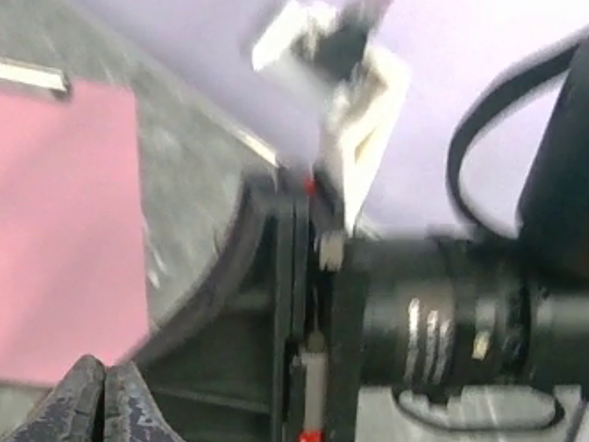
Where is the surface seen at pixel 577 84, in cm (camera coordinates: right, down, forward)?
(7.5, -3.7, 23.3)

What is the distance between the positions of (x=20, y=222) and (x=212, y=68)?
0.971ft

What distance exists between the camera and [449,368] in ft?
0.876

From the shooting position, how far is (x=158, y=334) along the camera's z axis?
0.281 m

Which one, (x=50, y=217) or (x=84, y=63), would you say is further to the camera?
(x=84, y=63)

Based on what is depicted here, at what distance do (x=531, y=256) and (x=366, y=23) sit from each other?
9.3cm

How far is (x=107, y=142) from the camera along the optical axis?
24.86 inches

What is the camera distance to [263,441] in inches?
10.96

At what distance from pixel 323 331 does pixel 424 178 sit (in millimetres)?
478

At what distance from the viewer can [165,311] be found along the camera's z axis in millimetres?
545

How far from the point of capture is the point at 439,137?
27.50 inches

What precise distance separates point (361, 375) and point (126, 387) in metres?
0.147

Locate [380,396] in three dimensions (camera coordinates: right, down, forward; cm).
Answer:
(6.1, 13.1, 58.1)

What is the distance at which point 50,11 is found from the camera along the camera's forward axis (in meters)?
0.719

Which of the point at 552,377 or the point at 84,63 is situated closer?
the point at 552,377

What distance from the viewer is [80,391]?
0.379ft

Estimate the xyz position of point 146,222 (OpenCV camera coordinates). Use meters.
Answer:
(-0.117, 0.001, 0.594)

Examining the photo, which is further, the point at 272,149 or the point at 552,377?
the point at 272,149

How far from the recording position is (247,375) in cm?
27.7

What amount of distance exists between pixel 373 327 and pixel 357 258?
32 mm

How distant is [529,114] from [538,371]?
41.9cm

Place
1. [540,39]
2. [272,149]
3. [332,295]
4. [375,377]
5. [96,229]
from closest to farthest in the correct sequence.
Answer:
[332,295] < [375,377] < [96,229] < [540,39] < [272,149]

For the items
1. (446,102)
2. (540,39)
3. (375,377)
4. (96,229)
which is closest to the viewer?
(375,377)
